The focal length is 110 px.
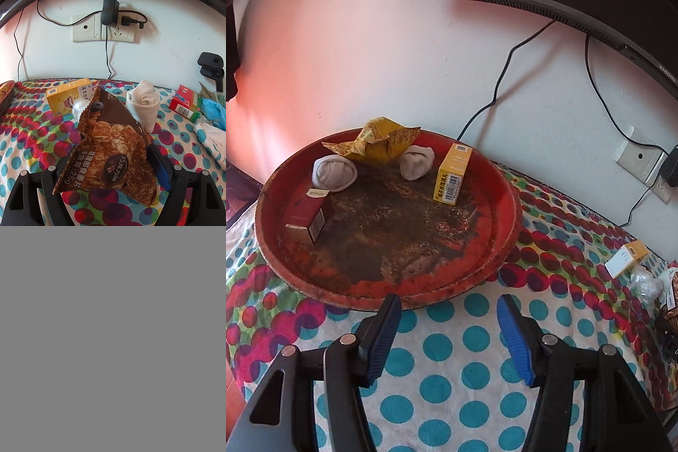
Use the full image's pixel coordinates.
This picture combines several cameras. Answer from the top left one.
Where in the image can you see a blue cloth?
[219,111]

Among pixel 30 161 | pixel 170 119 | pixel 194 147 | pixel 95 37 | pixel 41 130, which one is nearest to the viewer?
pixel 30 161

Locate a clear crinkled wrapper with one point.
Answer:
(80, 108)

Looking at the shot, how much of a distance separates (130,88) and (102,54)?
125mm

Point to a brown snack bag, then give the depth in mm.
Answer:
(109, 153), 73 mm

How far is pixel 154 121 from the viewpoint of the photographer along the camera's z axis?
0.15 metres

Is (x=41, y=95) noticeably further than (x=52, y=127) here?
Yes

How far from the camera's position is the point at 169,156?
13.1cm

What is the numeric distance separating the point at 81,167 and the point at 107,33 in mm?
281

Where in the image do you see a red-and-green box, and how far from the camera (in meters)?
[187, 102], 0.186 meters

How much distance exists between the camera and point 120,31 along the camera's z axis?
0.21 m

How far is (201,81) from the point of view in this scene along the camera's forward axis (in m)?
0.25

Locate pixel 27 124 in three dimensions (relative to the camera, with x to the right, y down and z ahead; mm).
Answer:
(-176, 22, 165)

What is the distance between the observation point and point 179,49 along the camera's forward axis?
209mm

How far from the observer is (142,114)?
0.459 feet

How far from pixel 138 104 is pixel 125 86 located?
0.499ft

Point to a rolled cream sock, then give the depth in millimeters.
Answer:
(143,104), 134 millimeters

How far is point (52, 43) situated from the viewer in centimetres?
24.0

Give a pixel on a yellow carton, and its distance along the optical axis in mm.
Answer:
(66,96), 170 mm

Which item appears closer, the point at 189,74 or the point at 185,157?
the point at 185,157

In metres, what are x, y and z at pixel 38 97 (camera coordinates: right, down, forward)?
(-0.202, -0.044, 0.236)

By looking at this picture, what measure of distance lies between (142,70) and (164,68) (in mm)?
67

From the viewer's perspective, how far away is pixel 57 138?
15.2cm
